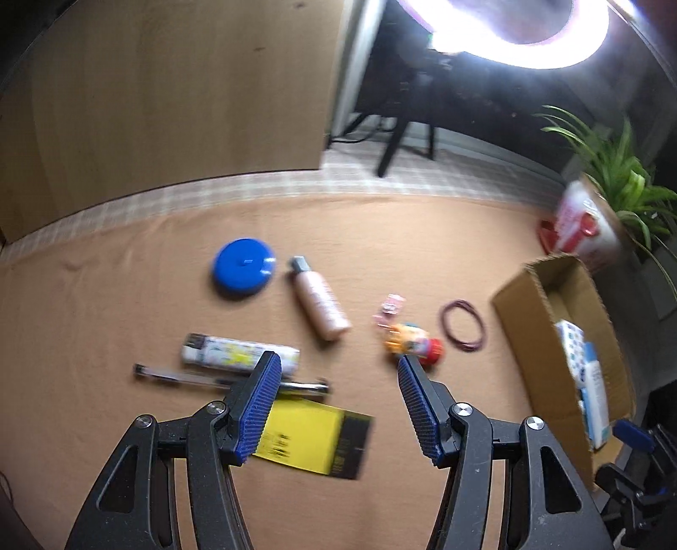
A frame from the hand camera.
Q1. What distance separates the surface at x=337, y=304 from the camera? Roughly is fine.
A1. Roughly 8 inches from the viewpoint.

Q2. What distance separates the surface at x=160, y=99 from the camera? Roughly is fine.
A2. Roughly 6 inches from the viewpoint.

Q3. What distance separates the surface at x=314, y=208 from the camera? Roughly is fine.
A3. Roughly 10 inches from the viewpoint.

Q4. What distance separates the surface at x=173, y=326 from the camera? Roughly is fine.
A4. Roughly 7 inches from the viewpoint.

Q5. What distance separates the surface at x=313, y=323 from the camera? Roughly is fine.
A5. Roughly 8 inches from the viewpoint.

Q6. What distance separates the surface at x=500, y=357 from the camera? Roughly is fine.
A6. Roughly 9 inches from the viewpoint.

